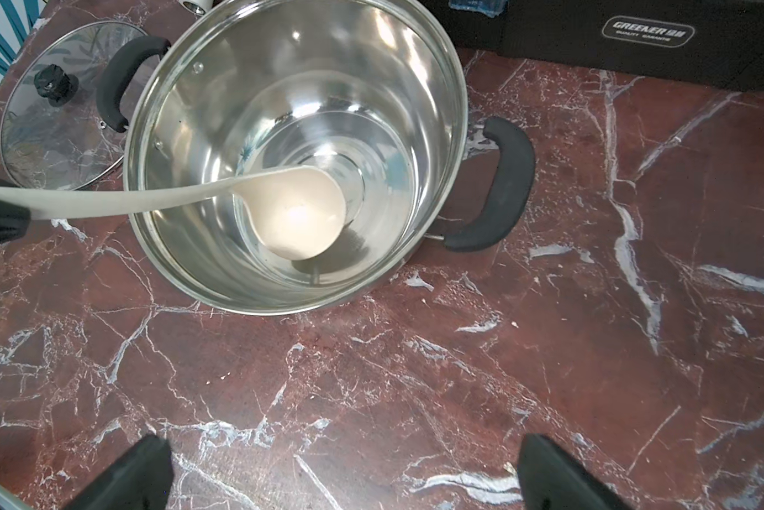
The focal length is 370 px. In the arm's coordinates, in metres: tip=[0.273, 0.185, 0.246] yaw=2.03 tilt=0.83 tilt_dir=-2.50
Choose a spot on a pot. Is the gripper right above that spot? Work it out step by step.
Pot: at (317, 73)
Going straight down, the gripper lands at: (397, 409)
Offset right in the image ≈ -0.058 m
Offset up in the image ≈ 0.277 m
Image right, in the arm's axes = (cos(yaw), sin(yaw)) = (cos(2.03), sin(2.03)) = (-0.443, 0.896)
Image up, in the arm's axes = (-sin(yaw), cos(yaw)) = (-0.896, -0.443)
Move = offset right × image right + offset up × image up = -0.058 × (-0.443, 0.896) + 0.277 × (-0.896, -0.443) = (-0.222, -0.175) m
Target = tip + move = (0.273, 0.185) + (-0.222, -0.175) = (0.051, 0.010) m
Length of the move = √((-0.222)² + (-0.175)²) = 0.283 m
Lined up (within 0.02 m)? 0.283 ≥ 0.02, so no
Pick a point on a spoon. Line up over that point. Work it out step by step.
Spoon: at (291, 197)
Going straight down, the gripper lands at: (397, 409)
Offset right in the image ≈ -0.076 m
Offset up in the image ≈ 0.154 m
Image right, in the arm's axes = (cos(yaw), sin(yaw)) = (cos(2.03), sin(2.03)) = (-0.443, 0.896)
Image up, in the arm's axes = (-sin(yaw), cos(yaw)) = (-0.896, -0.443)
Move = offset right × image right + offset up × image up = -0.076 × (-0.443, 0.896) + 0.154 × (-0.896, -0.443) = (-0.104, -0.136) m
Target = tip + move = (0.273, 0.185) + (-0.104, -0.136) = (0.169, 0.049) m
Length of the move = √((-0.104)² + (-0.136)²) = 0.171 m
Lined up to begin with (within 0.02 m)? 0.171 ≥ 0.02, so no
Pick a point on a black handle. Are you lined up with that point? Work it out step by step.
Black handle: at (494, 223)
Going straight down, the gripper lands at: (397, 409)
Offset right in the image ≈ 0.068 m
Offset up in the image ≈ 0.098 m
Image right, in the arm's axes = (cos(yaw), sin(yaw)) = (cos(2.03), sin(2.03)) = (-0.443, 0.896)
Image up, in the arm's axes = (-sin(yaw), cos(yaw)) = (-0.896, -0.443)
Move = offset right × image right + offset up × image up = 0.068 × (-0.443, 0.896) + 0.098 × (-0.896, -0.443) = (-0.118, 0.018) m
Target = tip + move = (0.273, 0.185) + (-0.118, 0.018) = (0.155, 0.203) m
Length of the move = √((-0.118)² + 0.018²) = 0.119 m
Lined up (within 0.02 m)? 0.119 ≥ 0.02, so no
